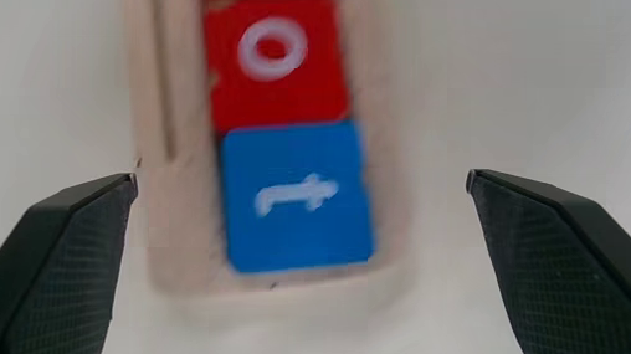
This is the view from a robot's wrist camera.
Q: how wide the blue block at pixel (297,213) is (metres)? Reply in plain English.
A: From the image, the width of the blue block at pixel (297,213) is estimated at 0.030 m.
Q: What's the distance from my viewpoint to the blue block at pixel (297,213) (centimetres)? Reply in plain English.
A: Along the camera's viewing axis, the blue block at pixel (297,213) is 10.5 cm out.
